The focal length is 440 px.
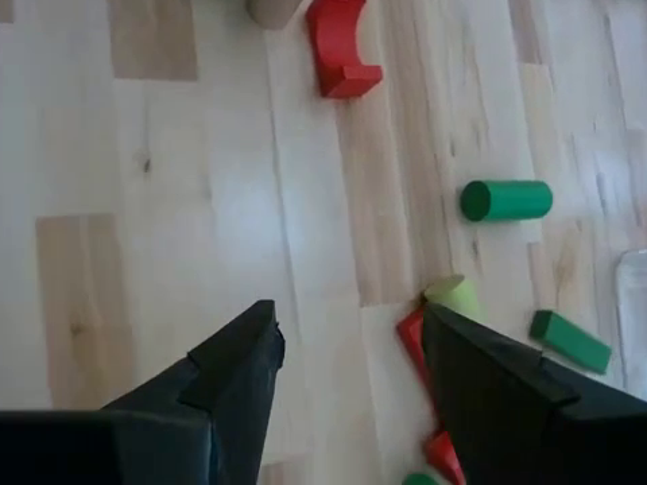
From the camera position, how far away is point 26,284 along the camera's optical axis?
0.21 metres

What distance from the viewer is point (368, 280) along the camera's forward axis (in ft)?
0.95

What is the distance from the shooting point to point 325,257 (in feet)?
0.91

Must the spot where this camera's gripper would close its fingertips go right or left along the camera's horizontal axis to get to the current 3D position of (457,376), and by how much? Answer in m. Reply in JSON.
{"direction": "right", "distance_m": 0.018}

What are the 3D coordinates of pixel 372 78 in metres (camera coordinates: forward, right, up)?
(0.270, 0.030, 0.101)

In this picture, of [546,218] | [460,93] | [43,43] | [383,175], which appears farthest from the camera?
[546,218]

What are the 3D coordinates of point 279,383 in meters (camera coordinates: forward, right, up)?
(0.257, -0.026, -0.083)

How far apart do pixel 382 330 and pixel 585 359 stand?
180mm

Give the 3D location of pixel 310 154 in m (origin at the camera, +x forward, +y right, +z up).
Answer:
(0.280, -0.008, 0.056)

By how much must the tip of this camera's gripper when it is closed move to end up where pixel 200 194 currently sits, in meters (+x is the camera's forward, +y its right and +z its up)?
(0.139, -0.078, 0.047)

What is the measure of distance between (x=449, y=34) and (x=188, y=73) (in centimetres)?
20.6

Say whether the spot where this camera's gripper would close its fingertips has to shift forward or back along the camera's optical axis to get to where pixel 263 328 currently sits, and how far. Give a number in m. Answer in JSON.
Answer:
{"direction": "back", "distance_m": 0.021}

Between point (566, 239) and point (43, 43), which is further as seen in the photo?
point (566, 239)

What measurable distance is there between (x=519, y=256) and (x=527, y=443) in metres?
0.31

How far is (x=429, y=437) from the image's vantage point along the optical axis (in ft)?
0.97

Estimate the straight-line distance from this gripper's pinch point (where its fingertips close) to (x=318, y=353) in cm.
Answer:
16.8

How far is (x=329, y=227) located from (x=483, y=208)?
0.369 feet

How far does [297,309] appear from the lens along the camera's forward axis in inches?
10.47

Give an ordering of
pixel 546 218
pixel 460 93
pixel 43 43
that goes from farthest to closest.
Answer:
pixel 546 218 > pixel 460 93 > pixel 43 43

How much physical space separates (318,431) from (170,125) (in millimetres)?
201

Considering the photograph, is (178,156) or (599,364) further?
(599,364)

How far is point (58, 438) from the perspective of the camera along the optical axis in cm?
3.5

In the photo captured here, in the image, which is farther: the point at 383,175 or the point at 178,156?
the point at 383,175

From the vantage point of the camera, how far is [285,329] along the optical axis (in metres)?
0.26

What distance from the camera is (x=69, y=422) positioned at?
0.114ft

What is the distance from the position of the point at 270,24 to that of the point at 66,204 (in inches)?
6.36

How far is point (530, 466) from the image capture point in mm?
61
